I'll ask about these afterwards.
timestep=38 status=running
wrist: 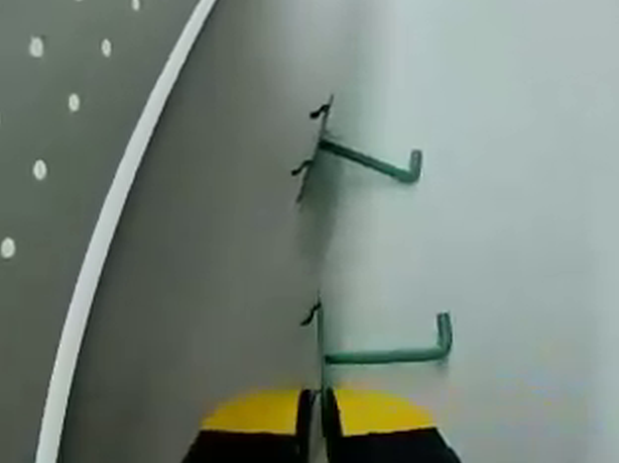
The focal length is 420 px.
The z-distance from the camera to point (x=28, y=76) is 9.3 centimetres.
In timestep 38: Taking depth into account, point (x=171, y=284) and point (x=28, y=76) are 8.5 centimetres apart.
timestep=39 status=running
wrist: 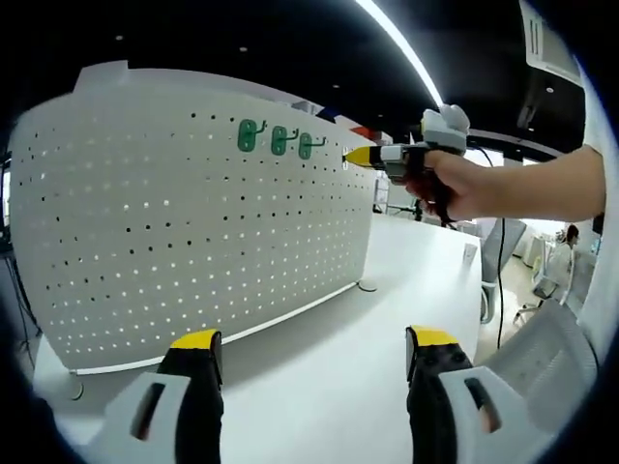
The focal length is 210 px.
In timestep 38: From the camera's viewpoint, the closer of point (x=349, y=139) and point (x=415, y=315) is point (x=415, y=315).
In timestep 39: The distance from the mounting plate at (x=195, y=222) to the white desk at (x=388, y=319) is 39.8 centimetres.
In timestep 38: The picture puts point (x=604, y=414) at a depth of 11.5 centimetres.
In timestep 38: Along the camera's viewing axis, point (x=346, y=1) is 20.0 centimetres out.
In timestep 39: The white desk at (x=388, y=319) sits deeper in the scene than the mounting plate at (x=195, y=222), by 16.9 centimetres.
